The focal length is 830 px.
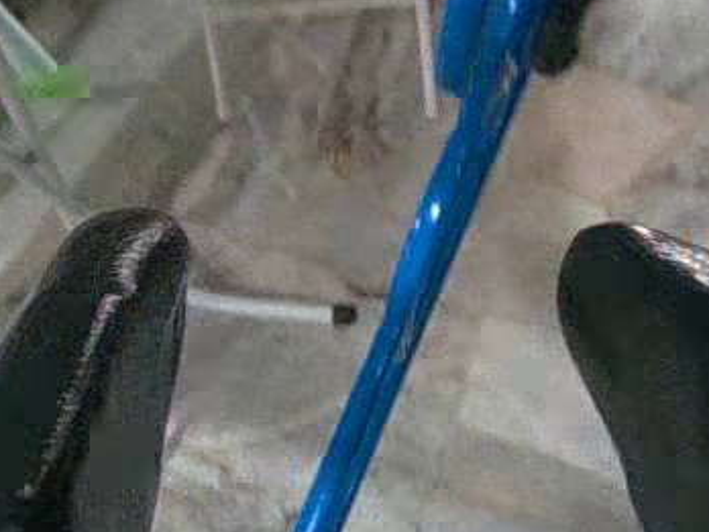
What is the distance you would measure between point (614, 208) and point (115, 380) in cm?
107.2

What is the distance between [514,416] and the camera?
95.1 cm

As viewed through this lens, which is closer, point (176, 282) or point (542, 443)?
point (176, 282)

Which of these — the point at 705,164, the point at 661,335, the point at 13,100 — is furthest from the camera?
the point at 705,164

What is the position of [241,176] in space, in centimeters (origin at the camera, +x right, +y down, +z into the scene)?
(-18.5, -14.8, 135.3)

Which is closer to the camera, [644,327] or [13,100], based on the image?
[644,327]

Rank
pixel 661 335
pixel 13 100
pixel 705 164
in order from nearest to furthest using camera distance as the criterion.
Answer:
pixel 661 335, pixel 13 100, pixel 705 164

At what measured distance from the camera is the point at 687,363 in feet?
0.253

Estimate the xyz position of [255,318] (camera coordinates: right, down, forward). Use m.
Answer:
(-0.137, 0.071, 1.159)

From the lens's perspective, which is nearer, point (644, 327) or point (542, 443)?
point (644, 327)

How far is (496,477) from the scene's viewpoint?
3.019 feet

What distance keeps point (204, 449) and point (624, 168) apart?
656mm

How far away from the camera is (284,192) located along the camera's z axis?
1294 millimetres

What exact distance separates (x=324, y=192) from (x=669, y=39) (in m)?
0.563

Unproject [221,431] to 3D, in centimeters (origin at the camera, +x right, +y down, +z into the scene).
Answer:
(-16.9, 20.6, 106.9)

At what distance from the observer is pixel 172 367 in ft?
0.300

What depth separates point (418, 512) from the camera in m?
0.924

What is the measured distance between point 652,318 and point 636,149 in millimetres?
1111

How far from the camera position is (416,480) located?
0.945 m

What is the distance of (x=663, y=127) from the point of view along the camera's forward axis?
113.7 cm

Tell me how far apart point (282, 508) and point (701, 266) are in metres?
0.944

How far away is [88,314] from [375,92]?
1322 millimetres

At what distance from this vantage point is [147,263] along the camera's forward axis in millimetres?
85
